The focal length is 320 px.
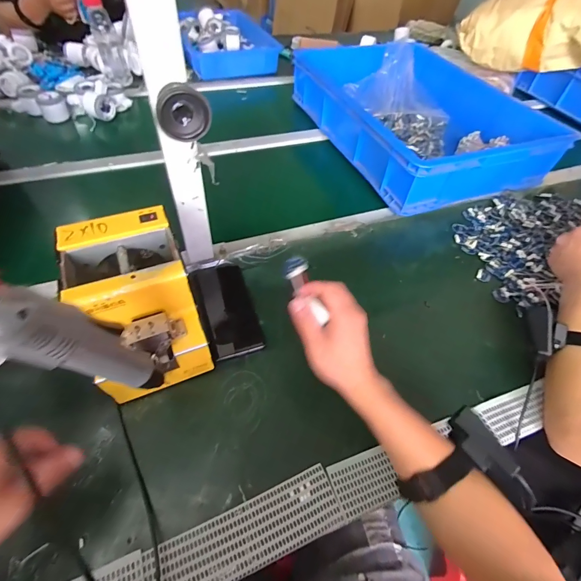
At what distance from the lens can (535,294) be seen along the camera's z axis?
548 millimetres

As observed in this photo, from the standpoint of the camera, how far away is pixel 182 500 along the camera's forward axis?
34.9cm

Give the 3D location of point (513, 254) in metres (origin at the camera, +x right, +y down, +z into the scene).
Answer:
(0.417, -0.067, 0.606)

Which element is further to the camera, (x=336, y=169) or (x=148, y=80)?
(x=336, y=169)

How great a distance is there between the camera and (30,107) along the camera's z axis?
0.803 m

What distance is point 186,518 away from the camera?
34.0 centimetres

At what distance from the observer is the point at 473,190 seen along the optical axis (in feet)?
2.261

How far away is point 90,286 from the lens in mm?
334

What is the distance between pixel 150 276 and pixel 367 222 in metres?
0.427

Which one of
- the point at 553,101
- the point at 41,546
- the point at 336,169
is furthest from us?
the point at 553,101

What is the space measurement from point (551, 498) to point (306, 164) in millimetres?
820

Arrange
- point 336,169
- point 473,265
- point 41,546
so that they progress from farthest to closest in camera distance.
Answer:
point 336,169
point 473,265
point 41,546

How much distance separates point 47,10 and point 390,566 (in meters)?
1.754

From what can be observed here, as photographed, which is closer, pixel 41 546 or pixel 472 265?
pixel 41 546

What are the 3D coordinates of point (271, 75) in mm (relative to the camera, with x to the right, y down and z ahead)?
(-61, -707, 1060)

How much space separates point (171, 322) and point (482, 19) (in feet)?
3.977

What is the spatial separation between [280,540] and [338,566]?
0.642 feet

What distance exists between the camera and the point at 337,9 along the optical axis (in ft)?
6.896

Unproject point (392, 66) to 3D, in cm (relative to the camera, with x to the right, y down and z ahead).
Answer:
(25.8, -56.6, 81.5)

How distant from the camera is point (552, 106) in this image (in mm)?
1021

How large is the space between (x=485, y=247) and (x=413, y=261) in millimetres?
158

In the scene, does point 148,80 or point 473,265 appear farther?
point 473,265

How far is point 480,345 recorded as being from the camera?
50.9 cm
